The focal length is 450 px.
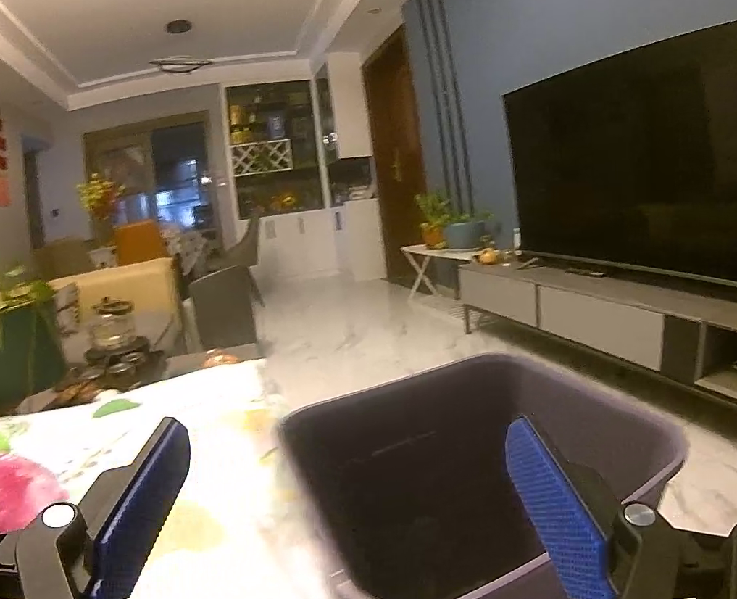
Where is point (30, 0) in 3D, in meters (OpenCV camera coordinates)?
(-2.321, -2.126, 1.907)

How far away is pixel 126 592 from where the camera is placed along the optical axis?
0.06 metres

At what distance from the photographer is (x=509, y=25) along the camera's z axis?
202.2 centimetres

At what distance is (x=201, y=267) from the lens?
346.5cm

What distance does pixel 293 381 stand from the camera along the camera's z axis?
212.5cm

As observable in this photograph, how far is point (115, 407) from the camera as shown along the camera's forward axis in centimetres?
48.1

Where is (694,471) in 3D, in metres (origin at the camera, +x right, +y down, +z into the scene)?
(0.897, 0.459, 0.916)

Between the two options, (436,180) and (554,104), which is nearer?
(554,104)

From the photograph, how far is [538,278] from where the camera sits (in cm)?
184.2

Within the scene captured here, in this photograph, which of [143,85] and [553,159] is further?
[143,85]

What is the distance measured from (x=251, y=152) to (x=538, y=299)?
12.965ft

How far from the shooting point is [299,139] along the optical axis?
4852 mm

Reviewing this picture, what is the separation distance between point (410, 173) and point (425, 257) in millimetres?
881

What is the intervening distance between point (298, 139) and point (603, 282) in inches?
160.16

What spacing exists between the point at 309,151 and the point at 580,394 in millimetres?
4989

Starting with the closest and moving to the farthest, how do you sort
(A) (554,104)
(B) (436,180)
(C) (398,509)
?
(C) (398,509) < (A) (554,104) < (B) (436,180)

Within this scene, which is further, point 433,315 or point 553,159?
point 433,315

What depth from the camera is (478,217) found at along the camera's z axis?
9.055 feet

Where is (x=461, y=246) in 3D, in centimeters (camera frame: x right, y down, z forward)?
(55.2, -31.7, 262.0)

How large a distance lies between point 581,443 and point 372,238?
14.474 ft

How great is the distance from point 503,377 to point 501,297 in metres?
1.75

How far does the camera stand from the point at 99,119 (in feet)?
13.61

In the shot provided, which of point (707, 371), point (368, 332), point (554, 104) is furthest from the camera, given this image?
point (368, 332)
